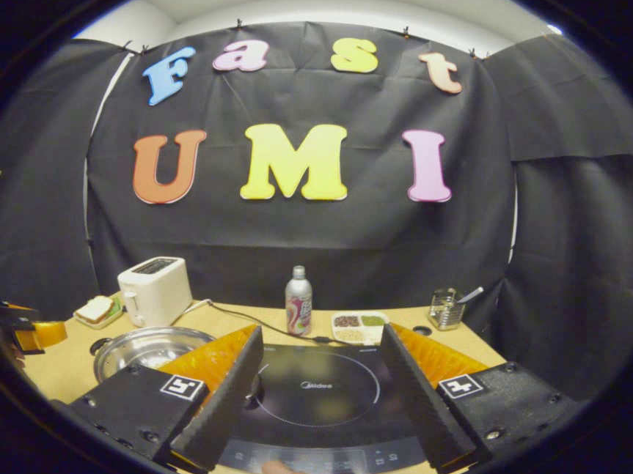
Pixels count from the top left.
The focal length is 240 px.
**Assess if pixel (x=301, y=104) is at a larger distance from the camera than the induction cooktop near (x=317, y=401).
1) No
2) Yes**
2

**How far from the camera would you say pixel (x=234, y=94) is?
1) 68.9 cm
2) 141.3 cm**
1

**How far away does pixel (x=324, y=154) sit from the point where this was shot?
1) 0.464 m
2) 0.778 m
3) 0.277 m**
2

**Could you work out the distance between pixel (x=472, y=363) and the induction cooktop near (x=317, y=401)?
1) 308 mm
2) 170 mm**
1

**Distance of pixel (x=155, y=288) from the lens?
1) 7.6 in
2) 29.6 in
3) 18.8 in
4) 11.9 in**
3

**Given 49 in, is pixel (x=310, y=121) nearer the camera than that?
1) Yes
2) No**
1

